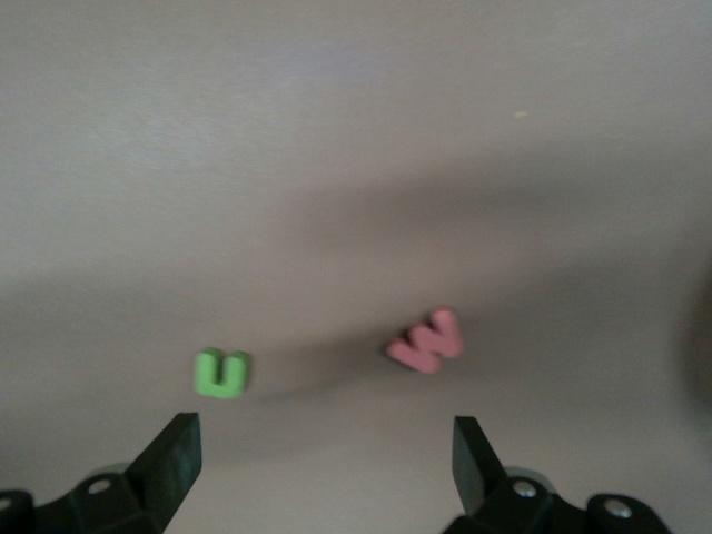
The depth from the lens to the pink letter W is 8.4 inches.
